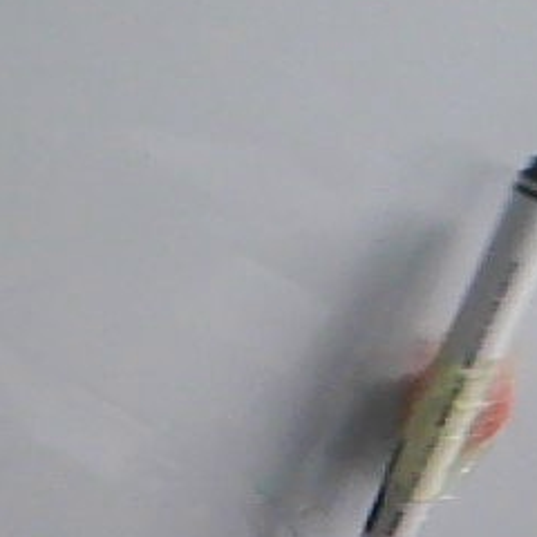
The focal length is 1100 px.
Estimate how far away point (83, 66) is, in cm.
25.0
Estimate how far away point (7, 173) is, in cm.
25.8
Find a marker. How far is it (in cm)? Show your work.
Location: (421, 468)
Edge pixels: (426, 378), (485, 404)
Size in pixels = √((485 − 426)² + (404 − 378)²) = 64 px
Actual size ≈ 1.7 cm
Depth = focal length × actual size ÷ size in pixels = 1100 × 1.7 ÷ 64 = 29.2 cm
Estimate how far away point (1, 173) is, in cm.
25.7
